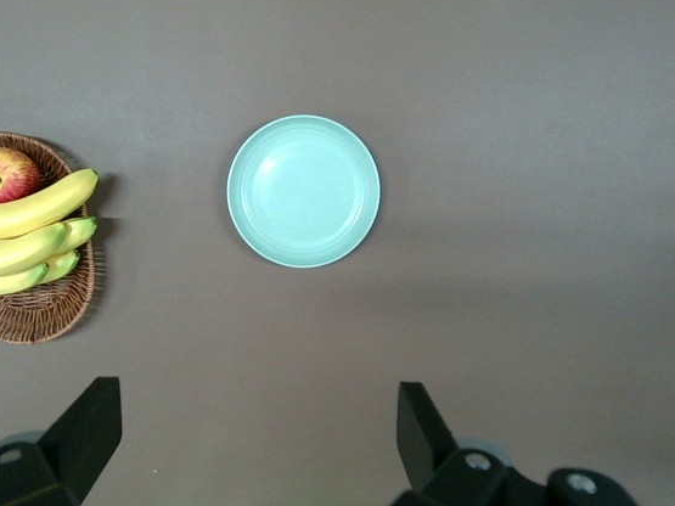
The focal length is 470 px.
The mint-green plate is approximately 198 mm in width.
